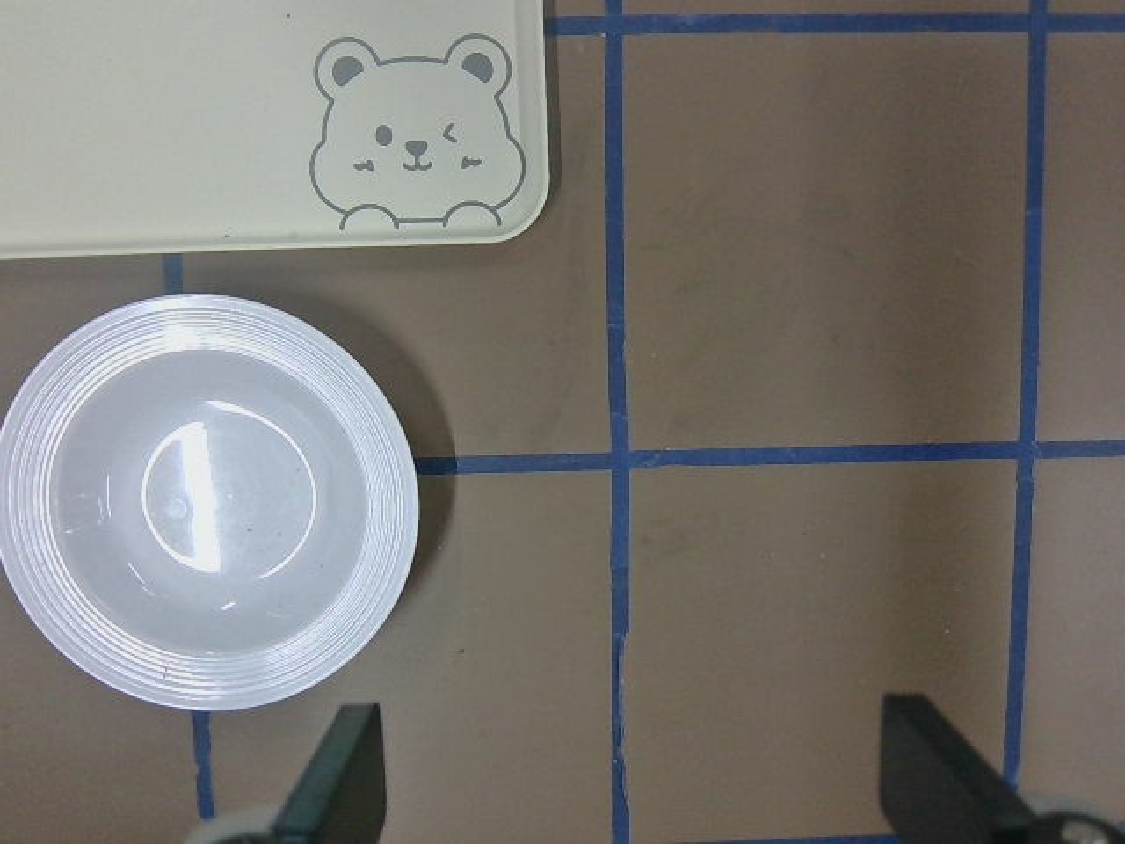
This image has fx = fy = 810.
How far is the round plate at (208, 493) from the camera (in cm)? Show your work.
True size: about 22.3 cm
Edges: (209, 296), (209, 709)
Size in the image = 709 - 296 = 413 px
Depth = focal length * true size / size in the image = 810 * 22.3 / 413 = 43.7 cm
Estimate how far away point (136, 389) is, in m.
0.428
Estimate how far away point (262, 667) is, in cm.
44.4
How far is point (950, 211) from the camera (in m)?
0.456
